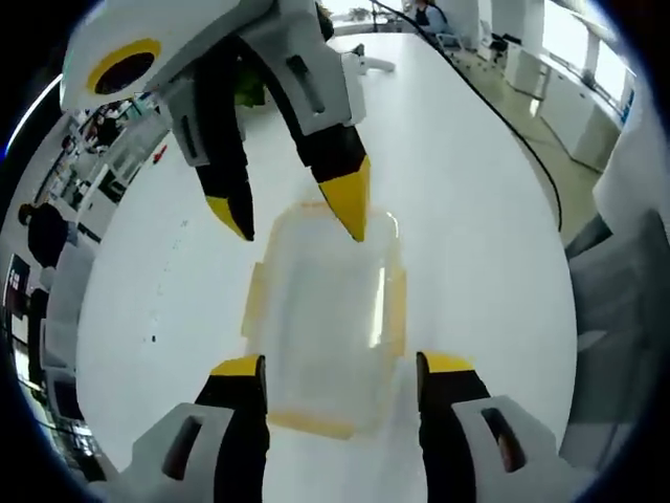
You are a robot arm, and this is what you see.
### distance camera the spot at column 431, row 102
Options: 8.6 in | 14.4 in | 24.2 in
14.4 in

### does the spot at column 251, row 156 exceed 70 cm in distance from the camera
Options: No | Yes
No

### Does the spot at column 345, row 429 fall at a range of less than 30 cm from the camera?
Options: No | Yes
Yes

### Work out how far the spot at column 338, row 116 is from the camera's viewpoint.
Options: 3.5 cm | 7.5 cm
7.5 cm

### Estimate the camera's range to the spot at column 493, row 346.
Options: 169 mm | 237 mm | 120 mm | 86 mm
169 mm

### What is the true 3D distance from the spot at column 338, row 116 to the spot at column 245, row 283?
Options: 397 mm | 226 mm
226 mm

